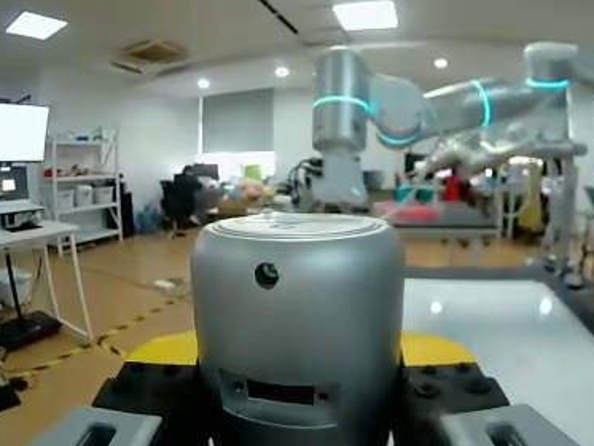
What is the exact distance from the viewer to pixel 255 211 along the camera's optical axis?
91.48 inches

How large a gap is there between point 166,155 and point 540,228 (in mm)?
5832

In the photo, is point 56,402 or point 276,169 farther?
point 276,169

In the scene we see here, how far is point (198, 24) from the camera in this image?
306.7 centimetres

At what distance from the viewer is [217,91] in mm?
5370

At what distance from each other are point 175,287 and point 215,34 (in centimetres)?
278.7

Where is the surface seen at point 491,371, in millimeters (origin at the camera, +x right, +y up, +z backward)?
(267, -216, -384)

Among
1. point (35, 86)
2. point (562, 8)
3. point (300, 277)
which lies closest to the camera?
point (300, 277)

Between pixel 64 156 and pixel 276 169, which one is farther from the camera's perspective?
pixel 276 169

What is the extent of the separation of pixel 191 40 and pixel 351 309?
13.977ft

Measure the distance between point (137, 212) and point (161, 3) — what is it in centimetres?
343.2

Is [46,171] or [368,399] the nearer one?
[368,399]

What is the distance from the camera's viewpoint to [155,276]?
10.267 ft

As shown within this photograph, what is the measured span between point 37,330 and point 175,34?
328.8cm

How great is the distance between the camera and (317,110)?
568 millimetres

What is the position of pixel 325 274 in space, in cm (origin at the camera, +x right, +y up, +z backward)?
(0.6, -1.1, -7.0)

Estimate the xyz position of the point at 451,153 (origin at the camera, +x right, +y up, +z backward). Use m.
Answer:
(0.857, 0.371, -1.705)

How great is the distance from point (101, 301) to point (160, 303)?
517 millimetres

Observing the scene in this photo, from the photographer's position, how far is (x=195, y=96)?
18.554 feet

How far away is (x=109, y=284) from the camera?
2784 millimetres

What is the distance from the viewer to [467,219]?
175.4 centimetres

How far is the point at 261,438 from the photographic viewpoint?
73 millimetres

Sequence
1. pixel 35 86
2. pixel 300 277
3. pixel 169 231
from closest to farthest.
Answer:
pixel 300 277, pixel 35 86, pixel 169 231
